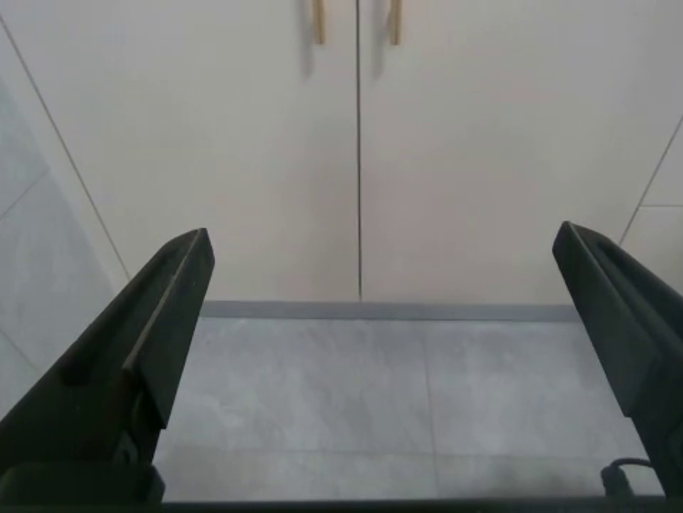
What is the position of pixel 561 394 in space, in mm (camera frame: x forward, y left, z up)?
(793, -383, -239)

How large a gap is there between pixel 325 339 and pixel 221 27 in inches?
22.58

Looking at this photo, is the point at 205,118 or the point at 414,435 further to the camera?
the point at 414,435

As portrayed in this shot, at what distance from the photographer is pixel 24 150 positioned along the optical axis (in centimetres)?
58.1

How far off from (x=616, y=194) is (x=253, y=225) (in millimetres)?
513

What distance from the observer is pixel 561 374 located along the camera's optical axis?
82.1cm

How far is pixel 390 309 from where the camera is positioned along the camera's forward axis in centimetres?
89.8

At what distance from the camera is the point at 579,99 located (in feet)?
1.75

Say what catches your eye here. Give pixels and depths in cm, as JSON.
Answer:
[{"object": "floor", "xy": [367, 385], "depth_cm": 82.5}, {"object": "double cabinet doors", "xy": [359, 143], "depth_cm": 58.8}]

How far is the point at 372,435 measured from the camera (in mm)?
762

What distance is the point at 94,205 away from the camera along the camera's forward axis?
0.67 meters

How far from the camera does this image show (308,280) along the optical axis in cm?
77.1

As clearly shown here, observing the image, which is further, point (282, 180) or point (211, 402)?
point (211, 402)

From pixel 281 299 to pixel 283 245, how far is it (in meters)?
0.13

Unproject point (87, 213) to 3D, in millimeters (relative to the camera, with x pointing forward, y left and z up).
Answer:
(681, 369, 63)

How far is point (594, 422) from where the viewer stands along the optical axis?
75.7 centimetres

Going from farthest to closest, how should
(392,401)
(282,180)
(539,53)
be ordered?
(392,401) → (282,180) → (539,53)

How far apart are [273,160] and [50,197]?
12.17 inches
